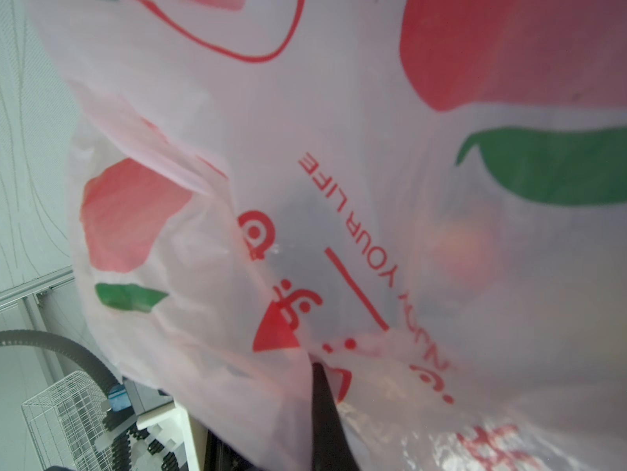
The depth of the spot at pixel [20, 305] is 59.3 centimetres.
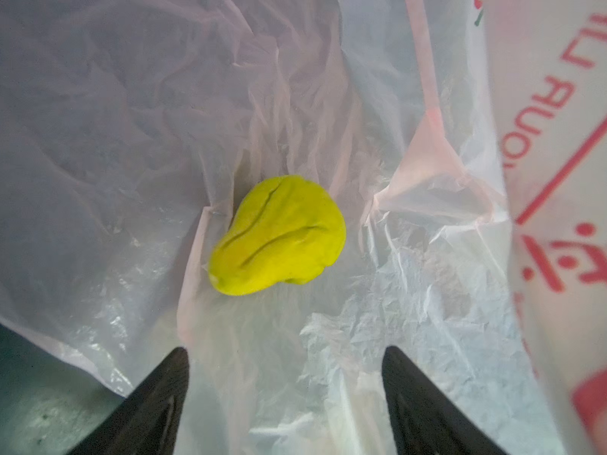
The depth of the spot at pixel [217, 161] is 15.2 centimetres.
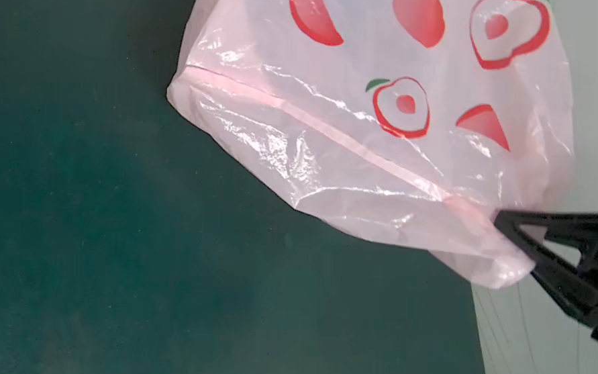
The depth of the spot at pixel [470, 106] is 40.3 centimetres.
